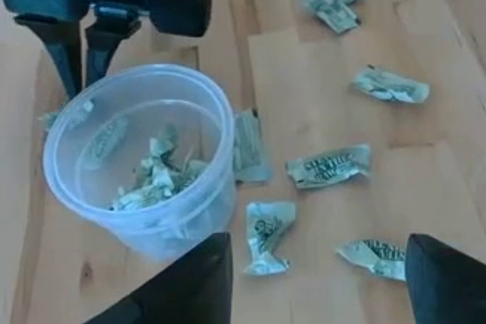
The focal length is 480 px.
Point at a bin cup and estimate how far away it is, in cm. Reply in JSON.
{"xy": [139, 159], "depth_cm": 32.8}
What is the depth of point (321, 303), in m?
0.289
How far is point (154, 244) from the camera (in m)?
0.288
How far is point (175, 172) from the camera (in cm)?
30.7
